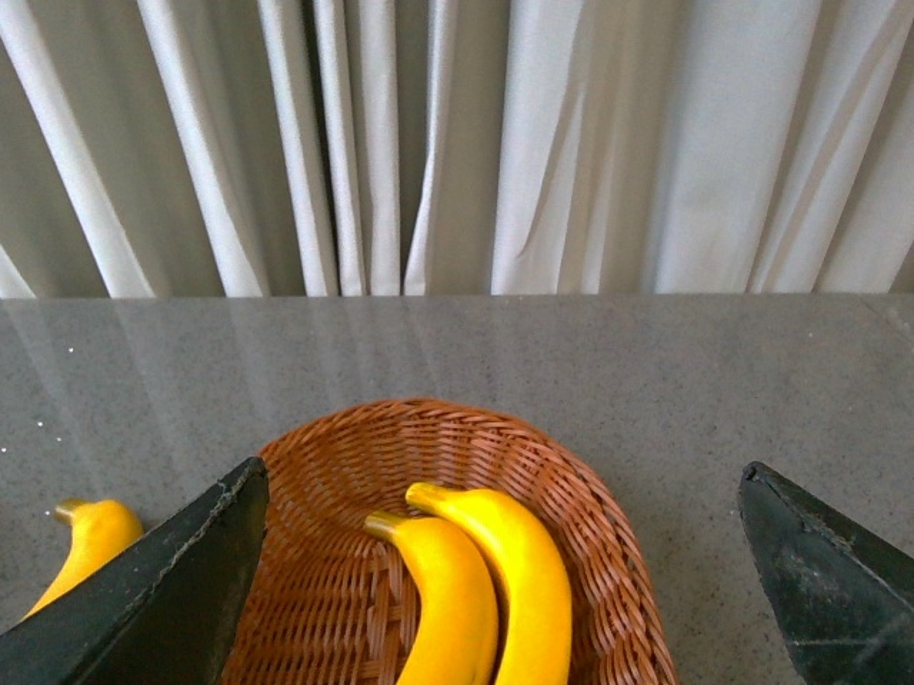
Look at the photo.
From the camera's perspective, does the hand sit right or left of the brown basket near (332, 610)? right
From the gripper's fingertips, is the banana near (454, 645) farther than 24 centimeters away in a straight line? no
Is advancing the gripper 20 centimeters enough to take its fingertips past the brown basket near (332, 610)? yes
